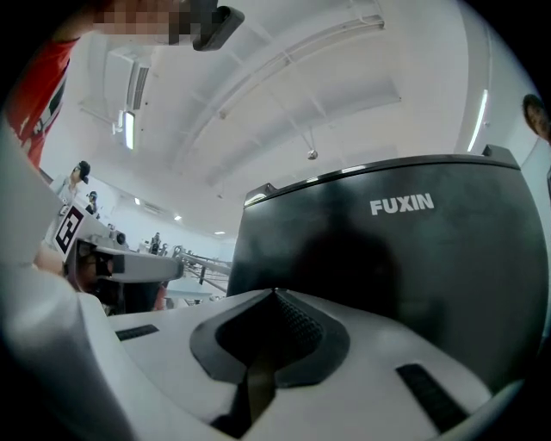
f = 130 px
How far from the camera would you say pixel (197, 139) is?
Around 2397 mm.

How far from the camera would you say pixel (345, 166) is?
Around 3147 mm.

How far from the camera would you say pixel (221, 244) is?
Around 7008 mm.

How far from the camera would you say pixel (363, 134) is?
Around 2173 mm.

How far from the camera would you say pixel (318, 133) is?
Around 2405 mm.

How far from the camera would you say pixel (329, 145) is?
Around 2672 mm.

